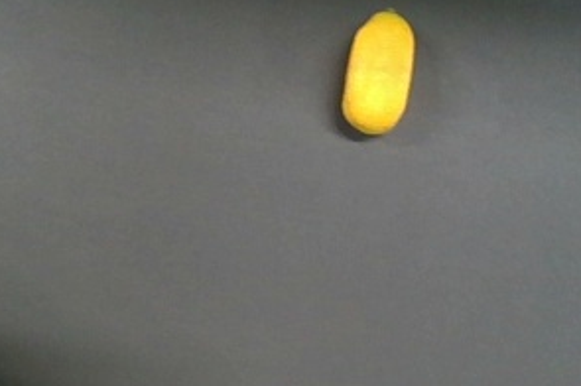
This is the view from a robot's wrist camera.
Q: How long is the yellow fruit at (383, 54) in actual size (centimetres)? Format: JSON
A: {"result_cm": 9.1}
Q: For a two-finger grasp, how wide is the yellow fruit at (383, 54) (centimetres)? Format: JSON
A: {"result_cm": 4.6}
